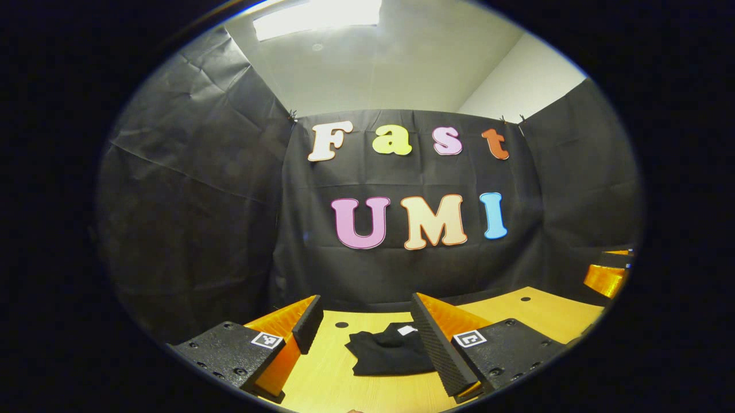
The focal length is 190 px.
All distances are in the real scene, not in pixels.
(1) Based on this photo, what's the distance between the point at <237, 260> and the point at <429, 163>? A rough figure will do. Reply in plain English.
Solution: Looks like 1060 mm.
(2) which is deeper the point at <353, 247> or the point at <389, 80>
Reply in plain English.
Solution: The point at <389, 80>, I'd say.
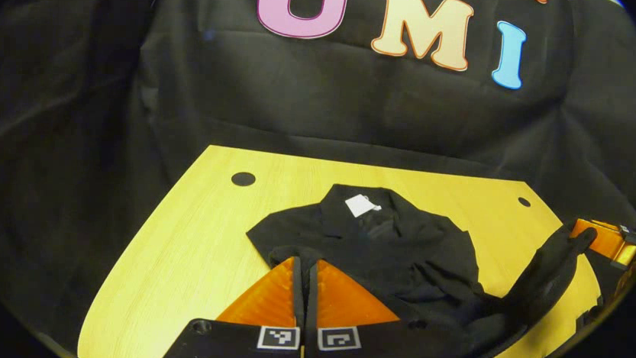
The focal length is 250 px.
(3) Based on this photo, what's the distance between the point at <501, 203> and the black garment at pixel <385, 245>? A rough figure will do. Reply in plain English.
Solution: Looks like 413 mm.
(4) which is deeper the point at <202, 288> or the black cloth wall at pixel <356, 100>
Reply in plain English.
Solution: The black cloth wall at pixel <356, 100>, I'd say.
